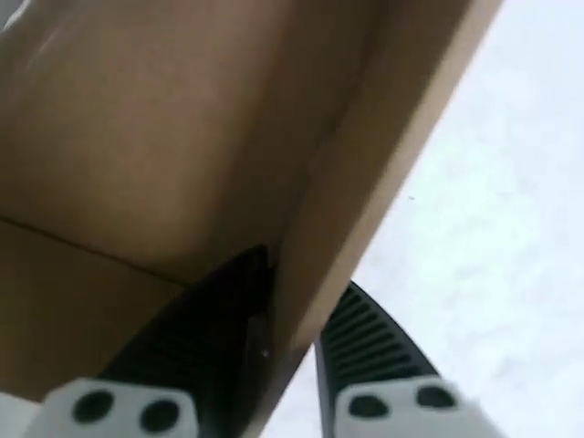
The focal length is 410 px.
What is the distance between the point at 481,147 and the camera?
13.2 centimetres

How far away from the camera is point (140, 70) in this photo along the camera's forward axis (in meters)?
0.115

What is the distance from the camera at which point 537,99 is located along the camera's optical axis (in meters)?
0.127

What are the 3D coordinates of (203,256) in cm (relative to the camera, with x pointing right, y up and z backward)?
(-2.8, -1.5, -13.8)

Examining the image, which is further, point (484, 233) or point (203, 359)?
point (484, 233)

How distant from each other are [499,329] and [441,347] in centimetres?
2.2

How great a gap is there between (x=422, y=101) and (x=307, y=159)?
0.059 m

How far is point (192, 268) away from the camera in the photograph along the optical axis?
139 mm

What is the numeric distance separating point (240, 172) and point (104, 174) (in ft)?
0.136

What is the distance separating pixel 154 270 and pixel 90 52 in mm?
69

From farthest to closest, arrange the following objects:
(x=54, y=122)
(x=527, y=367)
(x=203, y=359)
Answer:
(x=527, y=367) > (x=54, y=122) > (x=203, y=359)

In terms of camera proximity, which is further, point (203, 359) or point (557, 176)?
point (557, 176)

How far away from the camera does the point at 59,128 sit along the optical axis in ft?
0.398

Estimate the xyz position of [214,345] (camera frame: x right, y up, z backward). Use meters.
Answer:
(-0.016, -0.030, -0.094)

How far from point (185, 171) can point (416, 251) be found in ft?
0.269

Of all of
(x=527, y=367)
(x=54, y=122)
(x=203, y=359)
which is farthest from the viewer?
(x=527, y=367)

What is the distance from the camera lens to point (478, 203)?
138 millimetres

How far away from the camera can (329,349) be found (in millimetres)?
93

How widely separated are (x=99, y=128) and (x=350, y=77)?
0.074 meters

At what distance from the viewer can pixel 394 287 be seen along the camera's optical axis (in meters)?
0.148

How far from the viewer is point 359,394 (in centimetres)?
7.6

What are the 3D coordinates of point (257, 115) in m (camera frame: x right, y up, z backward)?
(-0.008, 0.028, -0.121)

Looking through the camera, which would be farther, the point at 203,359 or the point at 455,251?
the point at 455,251
